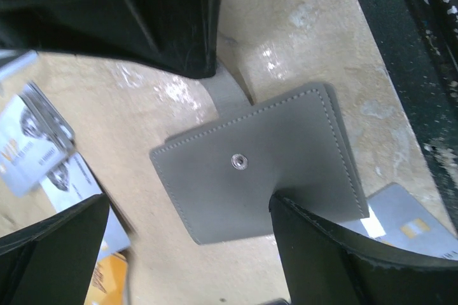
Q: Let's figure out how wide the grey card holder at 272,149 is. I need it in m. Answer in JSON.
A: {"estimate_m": 0.070}
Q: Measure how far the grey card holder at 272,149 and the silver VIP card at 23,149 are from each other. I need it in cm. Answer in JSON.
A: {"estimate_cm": 19.6}
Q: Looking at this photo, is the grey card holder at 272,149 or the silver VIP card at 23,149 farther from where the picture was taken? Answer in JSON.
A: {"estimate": "silver VIP card"}
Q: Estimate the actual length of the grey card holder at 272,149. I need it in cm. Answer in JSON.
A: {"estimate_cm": 10.7}
